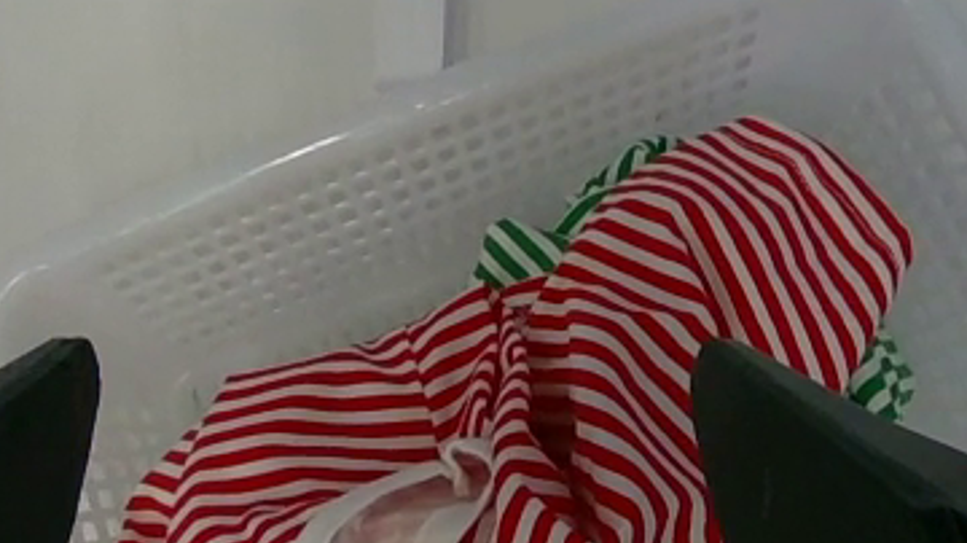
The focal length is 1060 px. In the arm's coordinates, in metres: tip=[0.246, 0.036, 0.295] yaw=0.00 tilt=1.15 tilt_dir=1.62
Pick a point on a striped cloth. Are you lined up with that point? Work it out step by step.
Striped cloth: pixel (503, 444)
Going straight down, the gripper lands at: (464, 451)
Gap right in the image ≈ 0.012 m
Gap up in the image ≈ 0.000 m
Image right, in the arm's axes = (cos(yaw), sin(yaw)) = (cos(0.00), sin(0.00)) = (1.000, 0.000)
Image up, in the arm's axes = (-sin(yaw), cos(yaw)) = (0.000, 1.000)
Move = gap right × image right + gap up × image up = 0.012 × (1.000, 0.000) + 0.000 × (0.000, 1.000) = (0.012, 0.000) m
New position = tip + move = (0.246, 0.036) + (0.012, 0.000) = (0.258, 0.036) m
Length of the move = √(0.012² + 0.000²) = 0.012 m
Lined up (within 0.02 m)? 0.012 < 0.02, so yes
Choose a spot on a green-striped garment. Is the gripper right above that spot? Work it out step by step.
Green-striped garment: pixel (519, 251)
Going straight down, the gripper lands at: (464, 451)
Gap right in the image ≈ 0.018 m
Gap up in the image ≈ 0.076 m
Image right, in the arm's axes = (cos(yaw), sin(yaw)) = (cos(0.00), sin(0.00)) = (1.000, 0.000)
Image up, in the arm's axes = (-sin(yaw), cos(yaw)) = (0.000, 1.000)
Move = gap right × image right + gap up × image up = 0.018 × (1.000, 0.000) + 0.076 × (0.000, 1.000) = (0.018, 0.076) m
New position = tip + move = (0.246, 0.036) + (0.018, 0.076) = (0.264, 0.112) m
Length of the move = √(0.018² + 0.076²) = 0.078 m
Lined up (within 0.02 m)? 0.078 ≥ 0.02, so no
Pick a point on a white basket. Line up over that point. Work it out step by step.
White basket: pixel (294, 256)
Going straight down, the gripper lands at: (464, 451)
Gap right in the image ≈ -0.066 m
Gap up in the image ≈ 0.077 m
Image right, in the arm's axes = (cos(yaw), sin(yaw)) = (cos(0.00), sin(0.00)) = (1.000, 0.000)
Image up, in the arm's axes = (-sin(yaw), cos(yaw)) = (0.000, 1.000)
Move = gap right × image right + gap up × image up = -0.066 × (1.000, 0.000) + 0.077 × (0.000, 1.000) = (-0.066, 0.077) m
New position = tip + move = (0.246, 0.036) + (-0.066, 0.077) = (0.180, 0.113) m
Length of the move = √((-0.066)² + 0.077²) = 0.101 m
Already lined up (within 0.02 m)? 0.101 ≥ 0.02, so no
